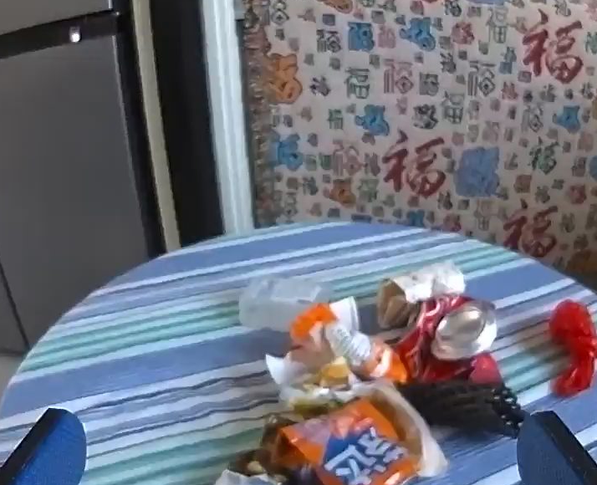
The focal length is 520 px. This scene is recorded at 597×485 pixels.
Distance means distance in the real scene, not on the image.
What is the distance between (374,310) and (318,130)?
0.43 metres

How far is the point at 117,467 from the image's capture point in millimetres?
343

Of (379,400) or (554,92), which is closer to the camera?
(379,400)

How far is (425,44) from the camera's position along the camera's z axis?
780mm

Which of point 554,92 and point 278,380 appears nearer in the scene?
point 278,380

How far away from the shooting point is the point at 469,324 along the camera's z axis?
1.311 feet

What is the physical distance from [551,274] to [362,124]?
16.45 inches

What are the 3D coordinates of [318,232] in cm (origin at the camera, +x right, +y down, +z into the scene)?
(2.8, -1.3, 69.4)

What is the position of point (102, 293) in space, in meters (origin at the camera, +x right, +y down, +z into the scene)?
(-0.227, 0.058, 0.566)

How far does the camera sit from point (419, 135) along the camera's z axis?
855mm

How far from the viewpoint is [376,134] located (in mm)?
863

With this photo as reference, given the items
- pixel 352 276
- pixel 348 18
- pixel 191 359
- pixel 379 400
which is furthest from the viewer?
pixel 348 18

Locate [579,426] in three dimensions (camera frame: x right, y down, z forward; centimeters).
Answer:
(23.1, 14.8, 35.9)

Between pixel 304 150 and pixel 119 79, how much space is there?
34.1 cm

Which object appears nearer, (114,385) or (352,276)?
(114,385)

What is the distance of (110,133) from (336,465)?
0.73 m

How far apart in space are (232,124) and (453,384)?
623 mm

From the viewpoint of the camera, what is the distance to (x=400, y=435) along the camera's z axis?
0.34 metres

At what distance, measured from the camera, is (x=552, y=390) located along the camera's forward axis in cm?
40.0

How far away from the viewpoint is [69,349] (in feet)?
1.55

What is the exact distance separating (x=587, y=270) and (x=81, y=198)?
3.305 feet

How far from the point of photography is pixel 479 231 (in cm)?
92.3

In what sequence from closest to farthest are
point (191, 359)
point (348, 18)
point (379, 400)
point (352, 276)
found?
point (379, 400) < point (191, 359) < point (352, 276) < point (348, 18)
